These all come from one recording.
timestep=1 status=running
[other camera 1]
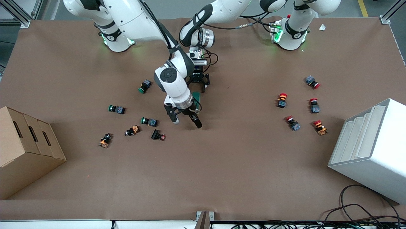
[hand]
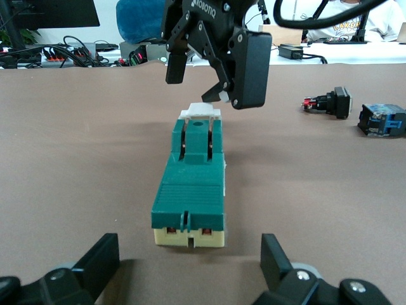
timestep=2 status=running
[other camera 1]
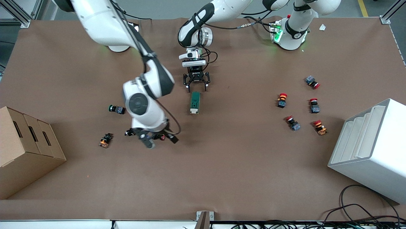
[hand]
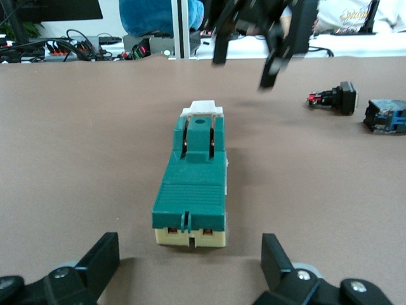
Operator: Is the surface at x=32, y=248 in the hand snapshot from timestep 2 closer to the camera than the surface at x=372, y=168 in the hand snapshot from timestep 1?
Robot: Yes.
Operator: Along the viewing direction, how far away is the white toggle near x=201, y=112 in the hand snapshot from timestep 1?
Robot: 23.1cm.
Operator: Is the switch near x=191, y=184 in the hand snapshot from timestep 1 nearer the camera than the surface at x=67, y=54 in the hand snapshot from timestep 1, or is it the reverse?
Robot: The switch near x=191, y=184 in the hand snapshot from timestep 1.
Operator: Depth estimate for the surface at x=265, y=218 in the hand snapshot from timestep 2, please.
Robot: 17.8cm.
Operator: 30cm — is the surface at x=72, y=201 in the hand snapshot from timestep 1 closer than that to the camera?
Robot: Yes.
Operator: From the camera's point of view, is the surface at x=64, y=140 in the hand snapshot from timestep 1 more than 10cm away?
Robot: Yes.
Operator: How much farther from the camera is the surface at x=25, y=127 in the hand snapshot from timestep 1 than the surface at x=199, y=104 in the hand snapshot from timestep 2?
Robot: 8.4cm.
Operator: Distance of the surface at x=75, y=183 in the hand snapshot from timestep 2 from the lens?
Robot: 21.6cm.
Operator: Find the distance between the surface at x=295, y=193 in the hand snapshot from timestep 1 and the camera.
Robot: 20.4cm.
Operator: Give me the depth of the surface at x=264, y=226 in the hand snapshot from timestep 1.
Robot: 17.3cm.
